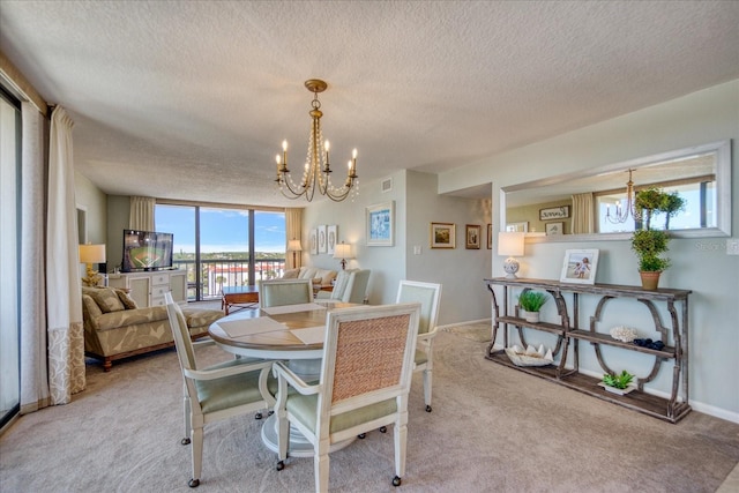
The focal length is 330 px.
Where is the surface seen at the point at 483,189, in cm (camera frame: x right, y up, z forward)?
(157, 78, 453)

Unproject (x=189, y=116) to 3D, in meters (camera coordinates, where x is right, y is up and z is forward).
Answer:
(-1.52, 1.11, 2.77)

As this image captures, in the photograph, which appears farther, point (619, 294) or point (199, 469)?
point (619, 294)

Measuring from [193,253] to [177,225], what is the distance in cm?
72

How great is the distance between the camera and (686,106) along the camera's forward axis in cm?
244

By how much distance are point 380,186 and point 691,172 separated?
3.54m

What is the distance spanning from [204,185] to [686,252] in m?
6.26

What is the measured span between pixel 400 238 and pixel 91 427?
366 centimetres

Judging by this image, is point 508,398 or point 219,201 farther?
point 219,201

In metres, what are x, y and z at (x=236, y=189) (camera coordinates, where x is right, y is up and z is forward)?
(-2.48, 1.05, 6.09)

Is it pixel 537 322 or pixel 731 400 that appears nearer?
pixel 731 400

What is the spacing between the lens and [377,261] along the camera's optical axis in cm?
527

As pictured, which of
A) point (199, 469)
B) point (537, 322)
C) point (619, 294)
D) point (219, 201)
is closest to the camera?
point (199, 469)

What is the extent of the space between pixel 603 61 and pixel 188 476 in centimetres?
330

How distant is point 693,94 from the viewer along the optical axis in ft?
7.84

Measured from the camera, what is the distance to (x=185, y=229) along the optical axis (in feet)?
24.7

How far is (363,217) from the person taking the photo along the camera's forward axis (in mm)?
5660

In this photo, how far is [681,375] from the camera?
8.06 ft

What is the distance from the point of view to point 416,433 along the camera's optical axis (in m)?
2.09

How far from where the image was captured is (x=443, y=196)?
497cm

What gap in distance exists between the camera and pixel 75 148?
3672 mm

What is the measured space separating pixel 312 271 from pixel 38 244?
183 inches

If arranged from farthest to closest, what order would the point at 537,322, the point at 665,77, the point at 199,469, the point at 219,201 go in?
the point at 219,201
the point at 537,322
the point at 665,77
the point at 199,469
